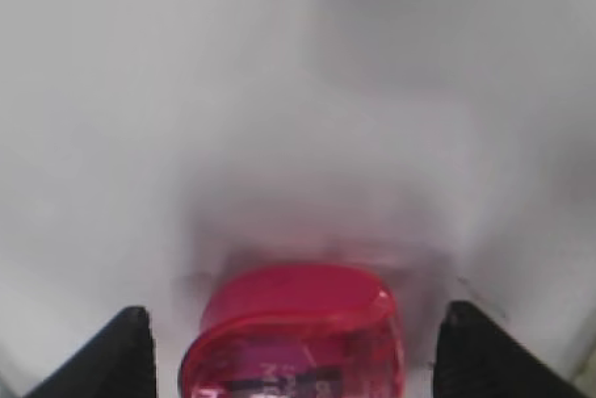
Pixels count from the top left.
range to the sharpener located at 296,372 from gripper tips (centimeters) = 1
